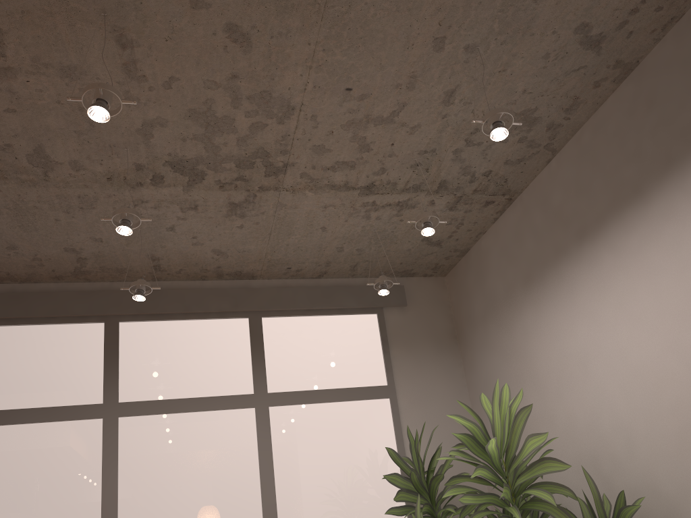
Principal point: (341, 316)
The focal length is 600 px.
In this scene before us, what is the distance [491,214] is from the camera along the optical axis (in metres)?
4.08

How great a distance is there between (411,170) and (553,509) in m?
1.96

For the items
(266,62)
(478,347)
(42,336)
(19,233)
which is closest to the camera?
(266,62)

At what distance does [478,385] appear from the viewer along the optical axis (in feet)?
14.8

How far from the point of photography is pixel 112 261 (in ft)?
13.3

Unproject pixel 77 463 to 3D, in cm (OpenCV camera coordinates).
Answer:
(-172, 95, 387)

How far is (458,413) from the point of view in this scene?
4606mm

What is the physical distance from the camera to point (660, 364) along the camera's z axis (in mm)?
2768

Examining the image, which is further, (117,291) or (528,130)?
(117,291)

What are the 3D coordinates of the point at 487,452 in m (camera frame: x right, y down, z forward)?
(0.68, 0.63, 2.77)

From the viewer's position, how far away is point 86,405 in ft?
13.1

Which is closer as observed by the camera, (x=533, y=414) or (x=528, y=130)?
(x=528, y=130)

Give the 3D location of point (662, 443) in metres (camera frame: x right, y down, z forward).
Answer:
(1.50, 0.59, 2.77)

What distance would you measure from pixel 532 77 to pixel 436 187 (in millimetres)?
954

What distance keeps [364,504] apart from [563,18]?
3.18 meters

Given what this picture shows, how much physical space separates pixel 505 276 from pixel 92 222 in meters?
2.68

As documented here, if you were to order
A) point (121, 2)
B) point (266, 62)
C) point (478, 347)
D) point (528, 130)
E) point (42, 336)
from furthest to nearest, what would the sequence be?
point (478, 347) → point (42, 336) → point (528, 130) → point (266, 62) → point (121, 2)

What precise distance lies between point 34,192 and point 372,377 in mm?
2578

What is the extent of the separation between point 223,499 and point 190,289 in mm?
1527

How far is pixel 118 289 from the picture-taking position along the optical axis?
14.3ft

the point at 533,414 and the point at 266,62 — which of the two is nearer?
the point at 266,62

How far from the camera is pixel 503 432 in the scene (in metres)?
2.76

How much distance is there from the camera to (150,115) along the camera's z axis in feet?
9.09
